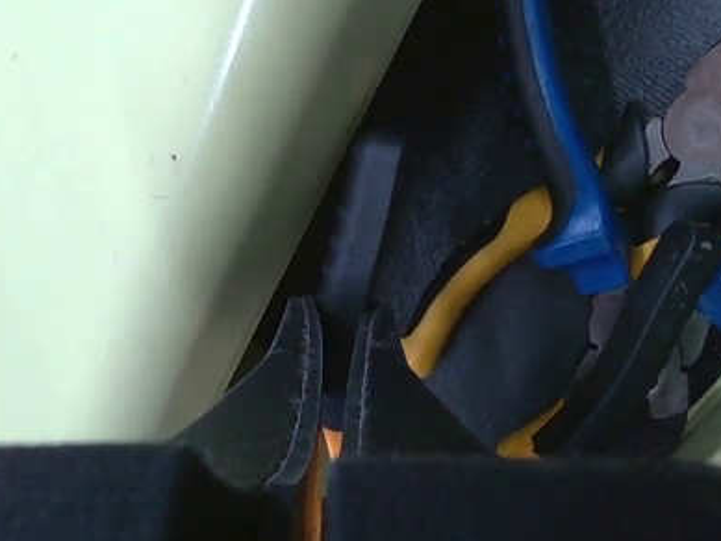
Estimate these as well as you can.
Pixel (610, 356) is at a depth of 15 centimetres.
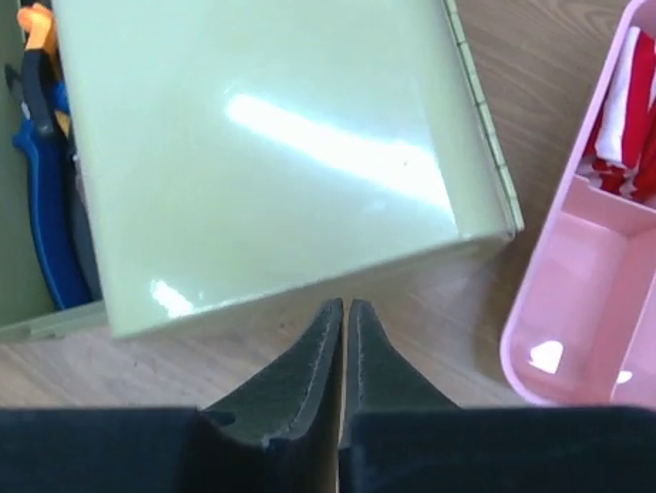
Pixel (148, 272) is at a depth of 20 centimetres.
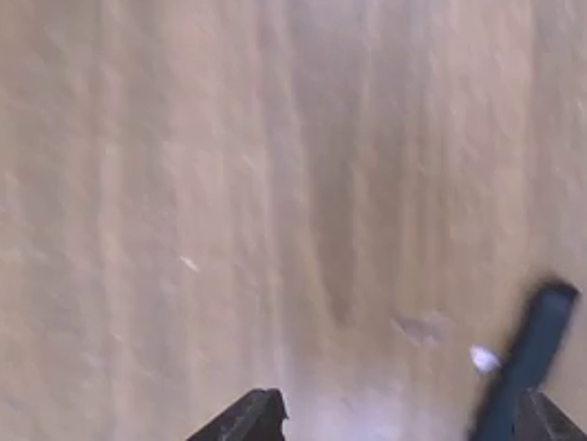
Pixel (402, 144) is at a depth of 19 centimetres.
